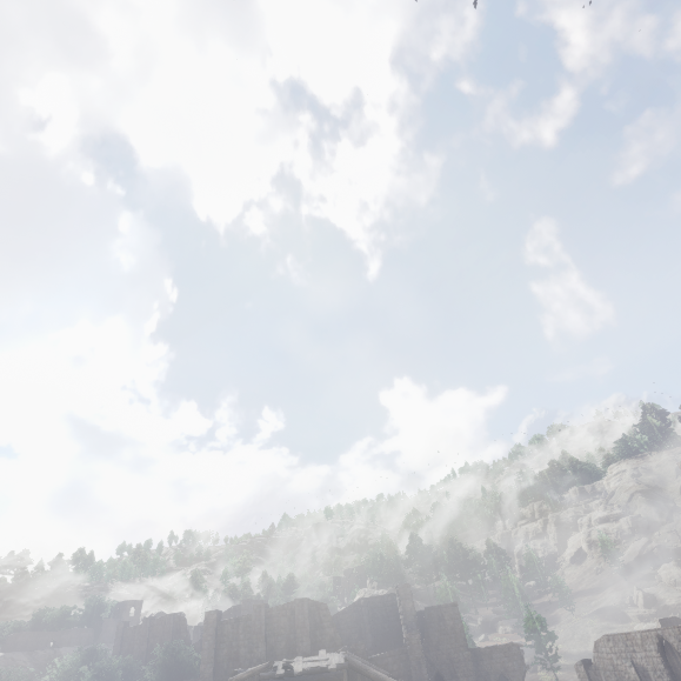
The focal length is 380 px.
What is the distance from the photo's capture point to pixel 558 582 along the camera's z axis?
72.9m

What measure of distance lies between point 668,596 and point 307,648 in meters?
62.9

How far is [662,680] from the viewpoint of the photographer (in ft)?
104

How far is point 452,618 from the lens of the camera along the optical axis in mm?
45879

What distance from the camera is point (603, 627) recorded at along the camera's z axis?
207ft

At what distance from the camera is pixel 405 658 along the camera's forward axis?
3411 centimetres

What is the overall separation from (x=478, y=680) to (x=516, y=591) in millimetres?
28068

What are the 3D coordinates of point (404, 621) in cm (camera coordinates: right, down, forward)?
(655, 2881, 3938)

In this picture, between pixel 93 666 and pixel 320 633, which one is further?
pixel 93 666

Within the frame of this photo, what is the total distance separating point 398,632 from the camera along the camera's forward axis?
1683 inches

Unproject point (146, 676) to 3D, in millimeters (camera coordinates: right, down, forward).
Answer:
(-24122, 42039, 48673)

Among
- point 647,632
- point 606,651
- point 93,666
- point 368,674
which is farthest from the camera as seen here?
point 93,666

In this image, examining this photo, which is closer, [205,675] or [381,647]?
[205,675]

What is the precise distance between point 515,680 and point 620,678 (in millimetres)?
12260

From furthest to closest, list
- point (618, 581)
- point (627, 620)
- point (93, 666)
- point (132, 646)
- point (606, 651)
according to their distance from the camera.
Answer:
point (618, 581), point (93, 666), point (627, 620), point (132, 646), point (606, 651)

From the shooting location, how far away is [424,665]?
33306 millimetres

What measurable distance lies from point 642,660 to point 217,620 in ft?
126

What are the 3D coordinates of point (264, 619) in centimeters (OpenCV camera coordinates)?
(-734, 2706, 3746)

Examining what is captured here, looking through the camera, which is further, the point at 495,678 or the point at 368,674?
the point at 495,678

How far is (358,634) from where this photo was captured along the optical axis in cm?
4329

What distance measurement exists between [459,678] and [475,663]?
264cm

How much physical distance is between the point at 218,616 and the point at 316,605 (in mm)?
10118

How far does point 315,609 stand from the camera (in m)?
37.5
